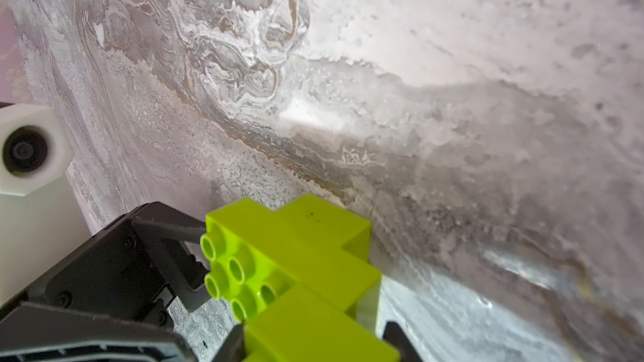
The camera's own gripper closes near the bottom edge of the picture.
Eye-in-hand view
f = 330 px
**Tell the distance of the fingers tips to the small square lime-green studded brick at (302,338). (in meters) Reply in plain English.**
Distance from the fingertips to the small square lime-green studded brick at (302,338): 0.021 metres.

